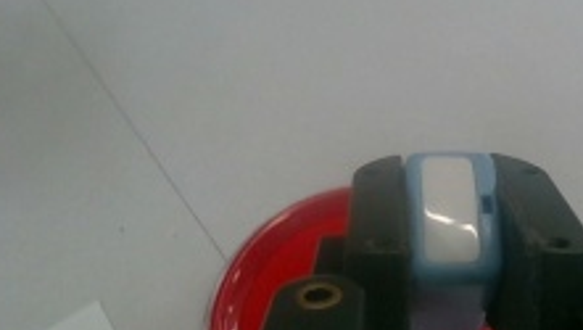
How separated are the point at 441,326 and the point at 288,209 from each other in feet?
0.247

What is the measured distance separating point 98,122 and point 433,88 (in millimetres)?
118

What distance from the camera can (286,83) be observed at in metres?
0.213

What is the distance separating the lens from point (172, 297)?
0.544 ft

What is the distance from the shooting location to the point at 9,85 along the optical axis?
0.767 feet

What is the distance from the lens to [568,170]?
16.9 centimetres

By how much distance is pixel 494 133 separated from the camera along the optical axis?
18.3 cm

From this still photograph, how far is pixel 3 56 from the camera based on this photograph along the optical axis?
24.6 cm

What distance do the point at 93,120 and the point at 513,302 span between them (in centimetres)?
17.5

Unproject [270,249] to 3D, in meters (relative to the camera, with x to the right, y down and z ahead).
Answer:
(-0.005, 0.022, 0.153)

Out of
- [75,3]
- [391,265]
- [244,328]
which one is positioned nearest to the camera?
[391,265]

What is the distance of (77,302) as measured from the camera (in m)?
0.170

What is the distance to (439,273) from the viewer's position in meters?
0.080

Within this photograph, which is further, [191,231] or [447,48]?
[447,48]

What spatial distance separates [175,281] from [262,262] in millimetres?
32

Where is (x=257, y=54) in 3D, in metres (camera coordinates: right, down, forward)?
(-0.012, -0.042, 0.226)

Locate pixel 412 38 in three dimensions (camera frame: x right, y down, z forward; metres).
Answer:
(0.047, -0.049, 0.219)

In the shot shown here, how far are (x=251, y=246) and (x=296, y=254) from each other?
0.012 metres

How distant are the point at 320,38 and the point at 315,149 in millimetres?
57

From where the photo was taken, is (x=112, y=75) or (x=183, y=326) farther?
(x=112, y=75)

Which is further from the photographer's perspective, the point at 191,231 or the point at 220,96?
the point at 220,96

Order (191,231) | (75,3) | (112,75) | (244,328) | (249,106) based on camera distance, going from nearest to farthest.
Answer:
(244,328) < (191,231) < (249,106) < (112,75) < (75,3)

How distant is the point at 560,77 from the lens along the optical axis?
0.193 meters
